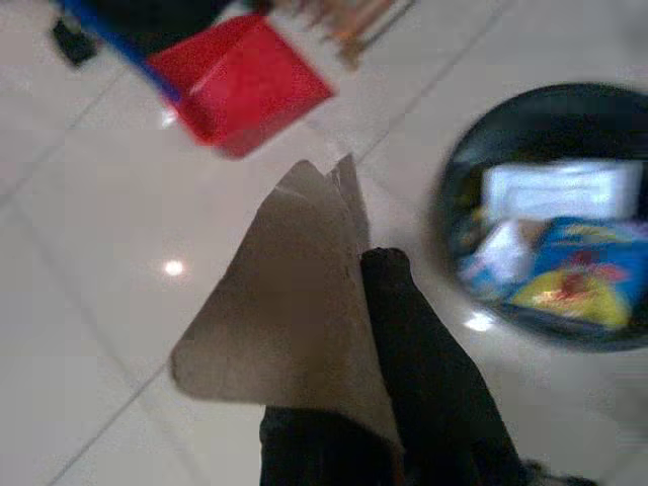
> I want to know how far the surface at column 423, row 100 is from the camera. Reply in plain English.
673mm or so.
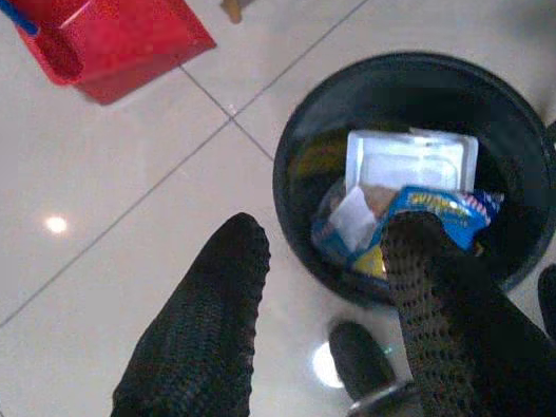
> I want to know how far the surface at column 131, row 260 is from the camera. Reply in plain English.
677mm or so.
